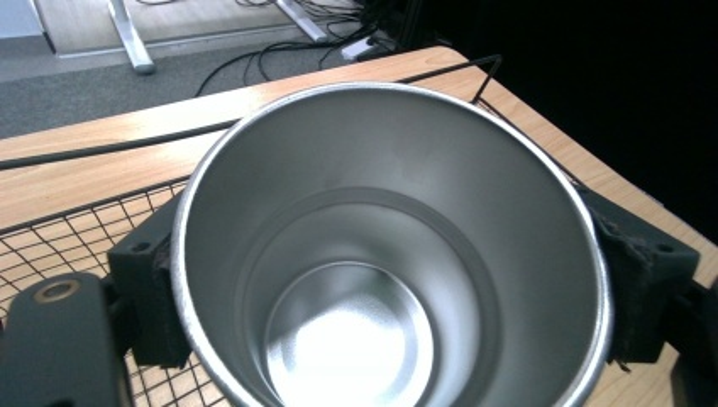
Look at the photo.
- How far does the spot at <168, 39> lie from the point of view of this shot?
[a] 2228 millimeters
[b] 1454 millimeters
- b
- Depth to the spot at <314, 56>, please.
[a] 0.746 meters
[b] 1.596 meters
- b
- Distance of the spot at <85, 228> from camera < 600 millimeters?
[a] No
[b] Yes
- b
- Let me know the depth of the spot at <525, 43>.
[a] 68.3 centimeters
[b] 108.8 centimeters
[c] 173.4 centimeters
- b
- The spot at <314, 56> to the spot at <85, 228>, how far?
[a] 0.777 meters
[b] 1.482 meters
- b
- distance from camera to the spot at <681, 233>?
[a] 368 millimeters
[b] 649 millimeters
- a
